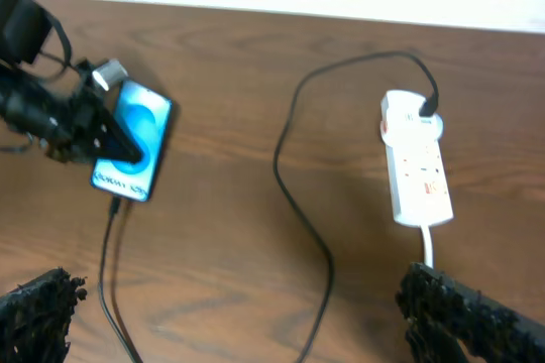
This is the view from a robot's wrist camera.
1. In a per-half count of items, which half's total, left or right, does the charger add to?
Right
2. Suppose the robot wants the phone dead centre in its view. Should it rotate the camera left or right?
Left
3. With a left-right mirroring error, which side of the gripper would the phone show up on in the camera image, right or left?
Right
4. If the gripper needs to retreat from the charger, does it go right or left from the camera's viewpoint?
Left
